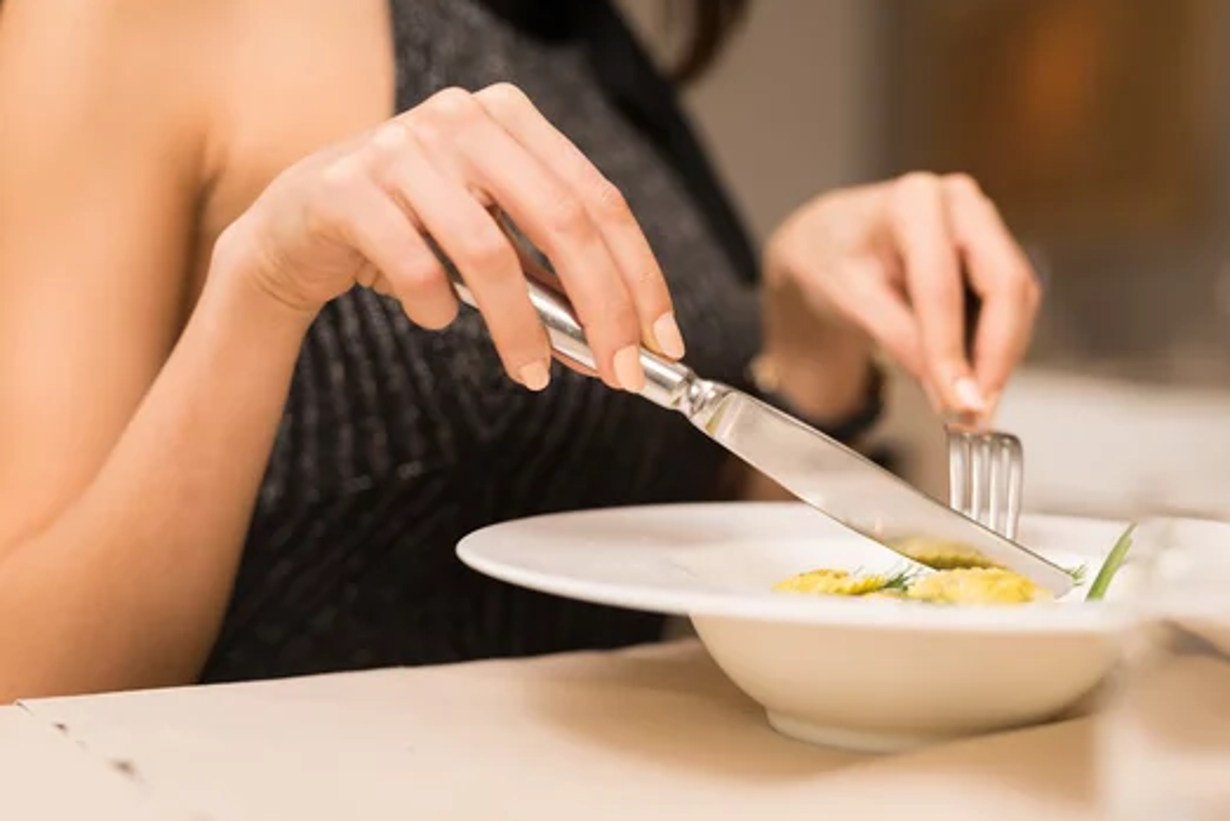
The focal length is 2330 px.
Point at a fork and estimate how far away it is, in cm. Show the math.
Pixel: (986, 476)
Opposite edges: (970, 426), (1010, 539)
Size in pixels = √((1010 - 970)² + (539 - 426)²) = 120 px
True size ≈ 4.1 cm
Depth = focal length · true size / size in pixels = 2330 · 4.1 / 120 = 79.6 cm
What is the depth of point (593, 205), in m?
0.723
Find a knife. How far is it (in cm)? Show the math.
Pixel: (796, 452)
Opposite edges: (452, 278), (1068, 589)
Size in pixels = √((1068 - 452)² + (589 - 278)²) = 690 px
True size ≈ 21.0 cm
Depth = focal length · true size / size in pixels = 2330 · 21.0 / 690 = 70.9 cm
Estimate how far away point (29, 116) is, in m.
0.894
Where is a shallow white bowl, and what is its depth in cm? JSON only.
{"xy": [880, 638], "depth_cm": 62.7}
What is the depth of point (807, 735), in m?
0.678
